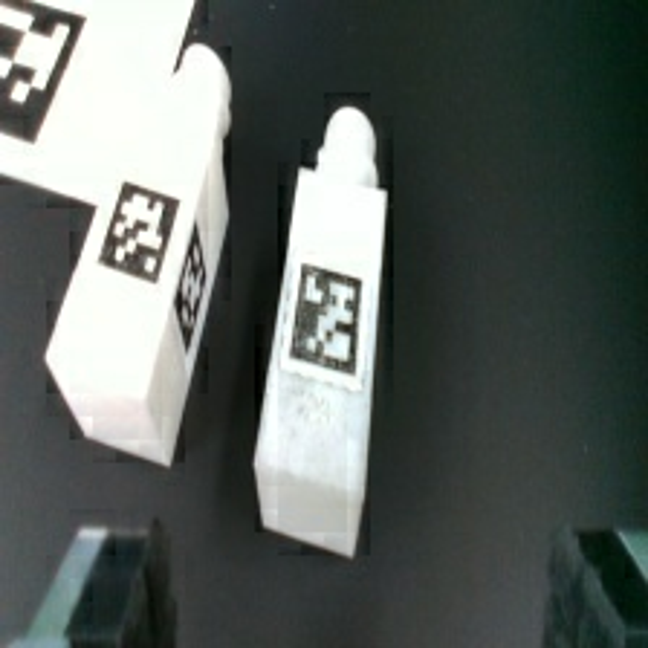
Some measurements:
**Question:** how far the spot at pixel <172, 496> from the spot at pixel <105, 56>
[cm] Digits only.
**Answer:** 12.3

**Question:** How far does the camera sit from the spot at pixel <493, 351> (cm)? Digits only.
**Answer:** 17.0

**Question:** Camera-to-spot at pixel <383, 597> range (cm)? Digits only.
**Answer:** 14.1

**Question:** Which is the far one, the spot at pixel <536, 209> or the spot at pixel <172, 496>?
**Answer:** spot at pixel <536, 209>

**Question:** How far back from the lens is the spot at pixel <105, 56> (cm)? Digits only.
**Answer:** 20.5

